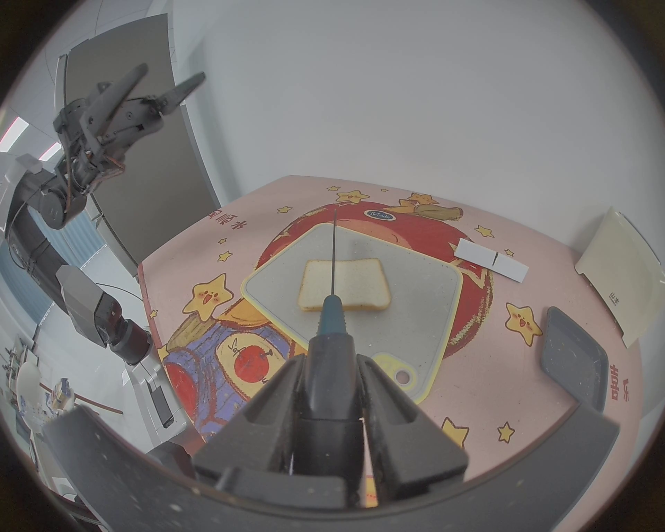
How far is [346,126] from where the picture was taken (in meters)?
0.390

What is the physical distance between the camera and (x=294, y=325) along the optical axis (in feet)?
0.599

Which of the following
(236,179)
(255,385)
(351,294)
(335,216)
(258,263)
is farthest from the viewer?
(236,179)

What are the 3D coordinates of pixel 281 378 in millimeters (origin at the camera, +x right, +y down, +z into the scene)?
(-21, 47, 67)

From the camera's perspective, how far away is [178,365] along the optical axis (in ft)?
0.501

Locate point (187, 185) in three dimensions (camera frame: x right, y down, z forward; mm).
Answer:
(-607, -338, 591)

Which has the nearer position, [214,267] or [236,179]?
[214,267]

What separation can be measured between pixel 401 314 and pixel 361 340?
5.2cm

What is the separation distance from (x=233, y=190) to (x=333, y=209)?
2.744 feet

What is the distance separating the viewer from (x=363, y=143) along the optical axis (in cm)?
39.9

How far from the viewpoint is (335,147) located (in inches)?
17.65

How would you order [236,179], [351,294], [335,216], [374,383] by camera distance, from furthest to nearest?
[236,179]
[335,216]
[351,294]
[374,383]

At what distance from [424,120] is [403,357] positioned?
43.5 cm

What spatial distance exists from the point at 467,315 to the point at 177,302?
1.300 ft

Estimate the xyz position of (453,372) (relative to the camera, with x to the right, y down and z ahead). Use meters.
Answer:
(0.111, 0.098, 0.130)

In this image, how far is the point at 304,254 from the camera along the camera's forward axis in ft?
0.871

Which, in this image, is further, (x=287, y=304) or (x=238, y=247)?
(x=238, y=247)

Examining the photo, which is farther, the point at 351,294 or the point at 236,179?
the point at 236,179

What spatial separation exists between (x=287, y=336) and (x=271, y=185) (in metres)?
0.528

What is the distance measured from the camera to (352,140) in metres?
0.408

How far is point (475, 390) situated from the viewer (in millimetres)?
113

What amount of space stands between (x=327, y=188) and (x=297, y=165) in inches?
7.92

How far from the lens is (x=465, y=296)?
0.608 ft
